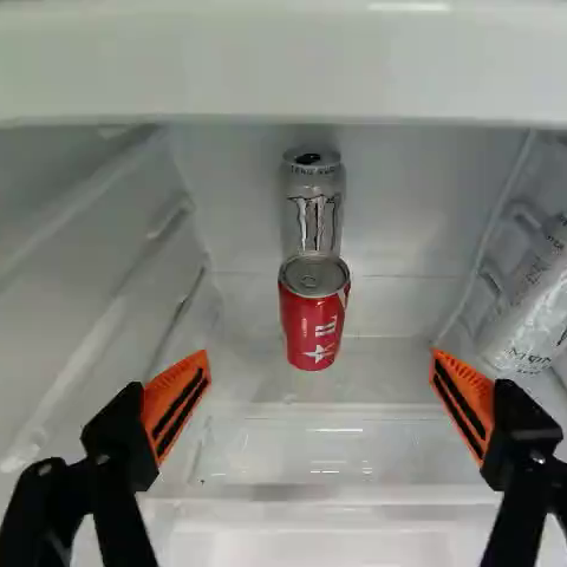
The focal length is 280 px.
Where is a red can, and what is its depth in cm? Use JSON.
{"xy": [314, 282], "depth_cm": 20.9}
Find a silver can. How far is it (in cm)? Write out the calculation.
Position in the image: (312, 171)
Edge pixels: (282, 202), (343, 201)
Apparent size = √((343 − 282)² + (202 − 201)²) = 61 px
Real size ≈ 5.8 cm
Depth = focal length × real size ÷ apparent size = 280 × 5.8 ÷ 61 = 26.6 cm
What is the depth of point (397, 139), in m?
0.285
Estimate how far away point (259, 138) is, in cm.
28.5
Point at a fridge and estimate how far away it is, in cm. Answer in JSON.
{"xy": [110, 138], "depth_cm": 20.6}
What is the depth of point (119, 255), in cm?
22.4
